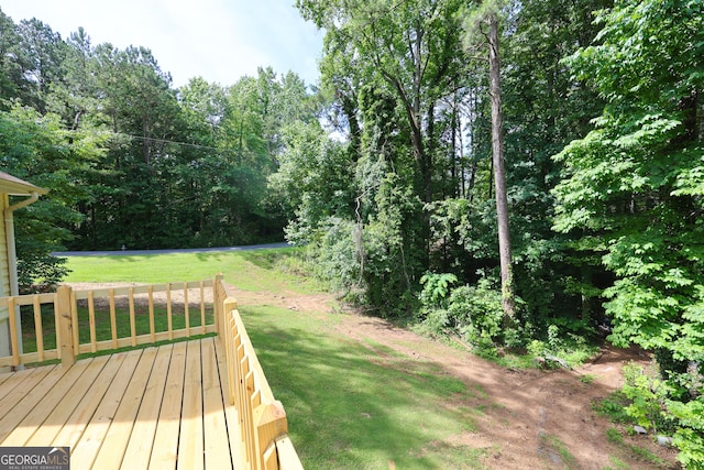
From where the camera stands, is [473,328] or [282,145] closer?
[473,328]

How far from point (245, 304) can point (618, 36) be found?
9911 mm

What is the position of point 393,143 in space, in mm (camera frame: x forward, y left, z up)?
(10539, -1512, 3347)

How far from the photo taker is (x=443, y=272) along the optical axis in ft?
35.4

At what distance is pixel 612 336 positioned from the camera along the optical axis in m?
5.82

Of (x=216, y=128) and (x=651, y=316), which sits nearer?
(x=651, y=316)

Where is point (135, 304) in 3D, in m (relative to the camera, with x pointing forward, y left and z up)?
(7.33, 5.51, -1.77)

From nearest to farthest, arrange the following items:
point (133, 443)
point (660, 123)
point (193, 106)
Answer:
point (133, 443)
point (660, 123)
point (193, 106)

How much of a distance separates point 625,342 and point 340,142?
11451mm

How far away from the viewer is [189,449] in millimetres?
2021

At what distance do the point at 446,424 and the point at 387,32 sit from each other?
1187cm

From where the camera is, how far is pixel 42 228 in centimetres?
625

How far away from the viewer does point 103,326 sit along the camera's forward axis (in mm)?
5715

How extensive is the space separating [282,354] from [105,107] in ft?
69.9

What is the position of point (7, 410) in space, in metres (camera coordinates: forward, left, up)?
(2.52, 3.02, -1.53)

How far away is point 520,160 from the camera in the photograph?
896cm

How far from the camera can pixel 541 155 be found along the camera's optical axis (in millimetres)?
8430

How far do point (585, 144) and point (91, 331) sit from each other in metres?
8.27

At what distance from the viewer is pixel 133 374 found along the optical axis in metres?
3.12

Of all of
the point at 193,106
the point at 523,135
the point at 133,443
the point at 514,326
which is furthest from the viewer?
the point at 193,106

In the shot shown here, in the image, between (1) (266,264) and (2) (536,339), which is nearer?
(2) (536,339)

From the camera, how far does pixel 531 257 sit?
314 inches

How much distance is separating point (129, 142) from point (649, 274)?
24115 millimetres
